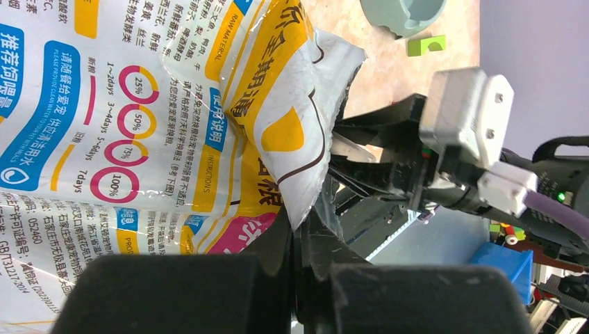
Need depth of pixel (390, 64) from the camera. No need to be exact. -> 49 centimeters
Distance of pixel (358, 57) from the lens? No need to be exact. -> 16 centimeters
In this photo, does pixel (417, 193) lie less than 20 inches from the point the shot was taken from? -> yes
